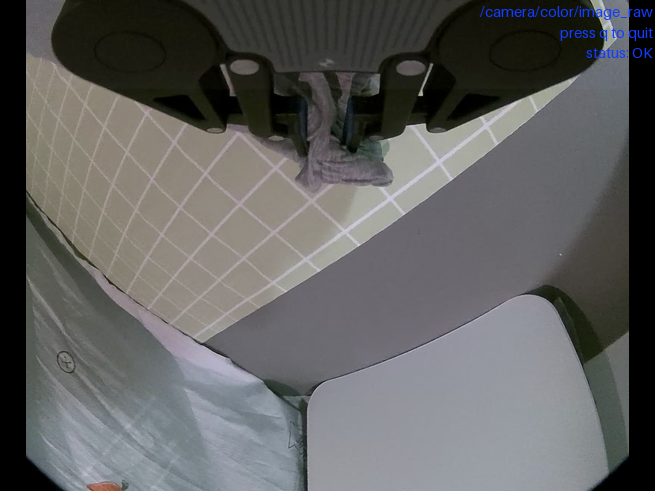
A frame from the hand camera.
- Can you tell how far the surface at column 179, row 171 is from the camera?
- around 0.213 meters
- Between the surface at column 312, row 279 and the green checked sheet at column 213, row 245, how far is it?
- around 0.098 meters
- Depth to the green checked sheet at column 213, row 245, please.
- around 0.250 meters
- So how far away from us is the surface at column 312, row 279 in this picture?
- around 0.260 meters
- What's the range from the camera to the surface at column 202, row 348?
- around 0.347 meters
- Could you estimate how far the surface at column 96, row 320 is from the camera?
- around 0.272 meters
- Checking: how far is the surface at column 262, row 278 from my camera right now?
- around 0.266 meters
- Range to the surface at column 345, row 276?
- around 0.255 meters
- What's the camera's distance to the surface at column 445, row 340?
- around 0.286 meters
